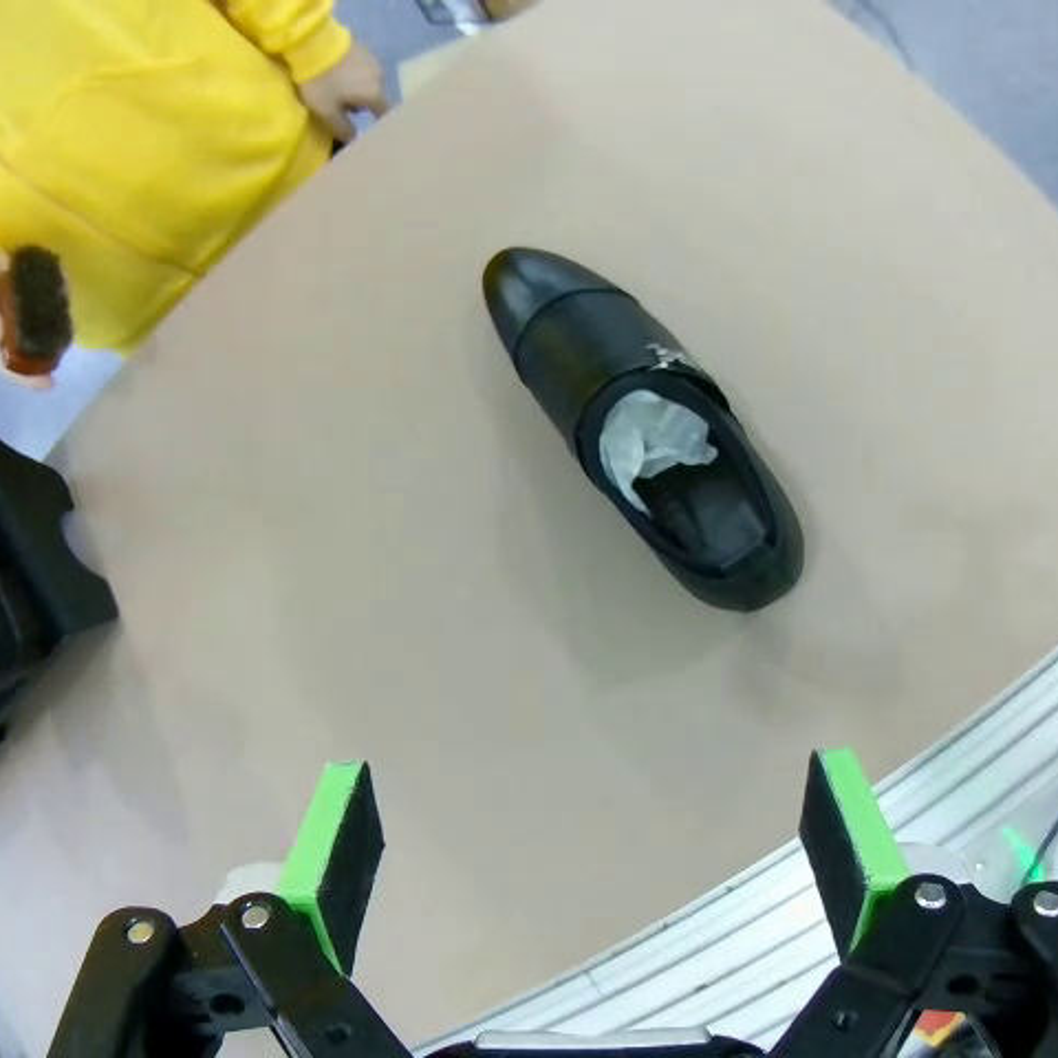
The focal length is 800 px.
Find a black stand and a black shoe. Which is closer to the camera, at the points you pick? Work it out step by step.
Black stand: at (23, 497), depth ≈ 54.4 cm
Black shoe: at (587, 347), depth ≈ 42.7 cm
Compare the depths: 42.7 < 54.4
Answer: black shoe
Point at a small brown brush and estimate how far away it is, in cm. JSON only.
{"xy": [34, 298], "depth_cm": 50.6}
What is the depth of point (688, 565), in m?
0.387
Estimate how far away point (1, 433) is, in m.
1.978
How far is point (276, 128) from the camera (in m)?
0.653
